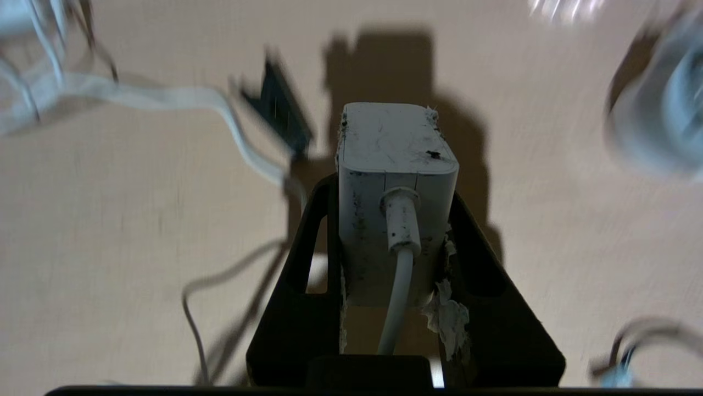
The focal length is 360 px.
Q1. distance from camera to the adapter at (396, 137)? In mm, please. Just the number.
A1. 99

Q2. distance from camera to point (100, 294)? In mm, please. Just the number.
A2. 259

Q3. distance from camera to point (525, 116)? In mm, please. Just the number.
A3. 211

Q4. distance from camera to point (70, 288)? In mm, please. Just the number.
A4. 262

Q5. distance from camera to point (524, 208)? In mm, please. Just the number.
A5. 212

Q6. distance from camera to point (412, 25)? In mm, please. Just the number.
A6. 216

